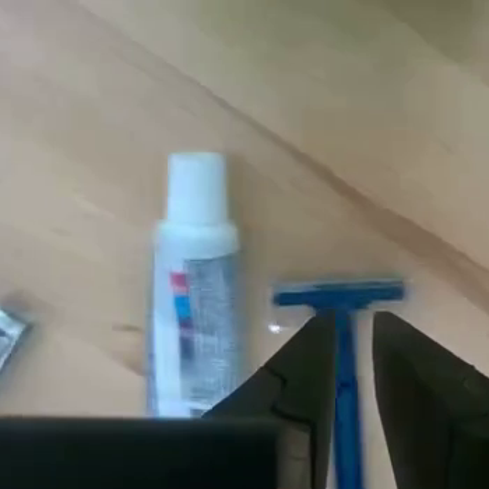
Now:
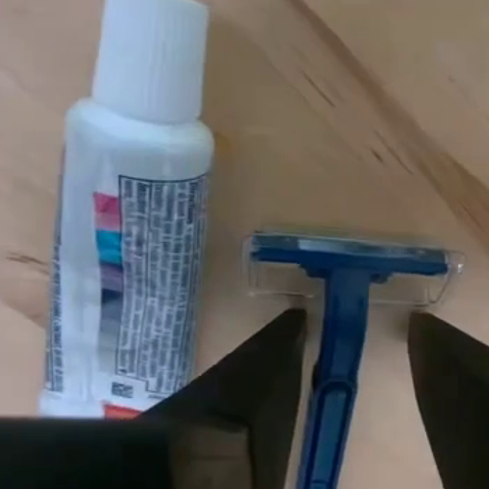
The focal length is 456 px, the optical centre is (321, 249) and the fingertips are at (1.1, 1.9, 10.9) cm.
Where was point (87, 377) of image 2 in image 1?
[174, 403]
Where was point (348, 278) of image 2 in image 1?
[340, 309]
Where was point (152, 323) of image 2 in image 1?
[214, 357]
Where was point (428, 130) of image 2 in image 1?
[376, 200]
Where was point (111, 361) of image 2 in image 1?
[188, 389]
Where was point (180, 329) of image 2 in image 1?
[232, 359]
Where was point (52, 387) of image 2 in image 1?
[152, 412]
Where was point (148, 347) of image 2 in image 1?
[212, 375]
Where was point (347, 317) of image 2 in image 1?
[342, 336]
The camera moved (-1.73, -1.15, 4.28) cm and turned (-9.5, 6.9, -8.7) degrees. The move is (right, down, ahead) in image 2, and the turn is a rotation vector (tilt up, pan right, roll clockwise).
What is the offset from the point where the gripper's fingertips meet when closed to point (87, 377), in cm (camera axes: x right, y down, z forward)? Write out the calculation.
In image 1: (174, 403)
Lens distortion: small
Without the rotation = (174, 403) rotated by (9.5, -6.9, 8.7) degrees = (101, 300)
Shift in y = 300 - 377 = -77 px
Pixels from centre = 300 - 249 = 51 px
Depth = (focal length * move down - pixels from centre * move ahead) / shift = (456 * (-1.15) - 51 * 4.28) / (-77) = (-524.4 - 218.28) / (-77) = -742.68 / (-77) = 9.6 cm
Right of the camera = (x - centre x) * depth / focal length = (87 - 321) * 9.6 / 456 = -4.9 cm
Down from the camera = (y - centre y) * depth / focal length = (377 - 249) * 9.6 / 456 = 2.7 cm
Offset = (right, down, depth) - fingertips = (-4.9, 2.7, 9.6) - (1.1, 1.9, 10.9) = (-6.0, 0.8, -1.3) cm
Between the fingers? no
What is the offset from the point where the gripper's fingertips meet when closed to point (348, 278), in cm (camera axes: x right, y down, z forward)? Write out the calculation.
In image 1: (340, 309)
Lens distortion: small
Without the rotation = (340, 309) rotated by (9.5, -6.9, 8.7) degrees = (282, 231)
Shift in x = 282 - 348 = -66 px
Pixels from centre = 282 - 321 = -39 px
Depth = (focal length * move right - pixels from centre * move ahead) / shift = (456 * (-1.73) - (-39) * 4.28) / (-66) = (-788.88 - (-166.92)) / (-66) = -621.96 / (-66) = 9.4 cm
Right of the camera = (x - centre x) * depth / focal length = (348 - 321) * 9.4 / 456 = 0.6 cm
Down from the camera = (y - centre y) * depth / focal length = (278 - 249) * 9.4 / 456 = 0.6 cm
Offset = (right, down, depth) - fingertips = (0.6, 0.6, 9.4) - (1.1, 1.9, 10.9) = (-0.5, -1.3, -1.5) cm
Between the fingers? maybe
